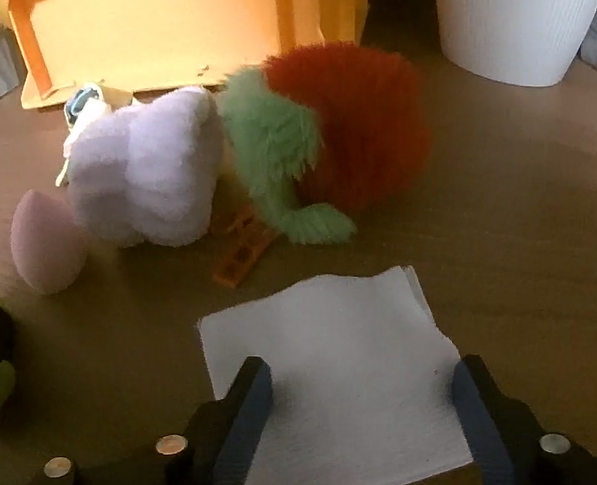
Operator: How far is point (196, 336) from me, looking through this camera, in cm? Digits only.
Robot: 14.4
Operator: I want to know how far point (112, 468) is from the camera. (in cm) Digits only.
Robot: 7.1
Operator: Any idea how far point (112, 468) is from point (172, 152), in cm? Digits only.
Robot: 10.5
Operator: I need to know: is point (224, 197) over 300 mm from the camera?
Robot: No.
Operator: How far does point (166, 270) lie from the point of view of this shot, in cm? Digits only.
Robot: 16.7
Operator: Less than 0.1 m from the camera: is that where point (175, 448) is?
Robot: Yes.
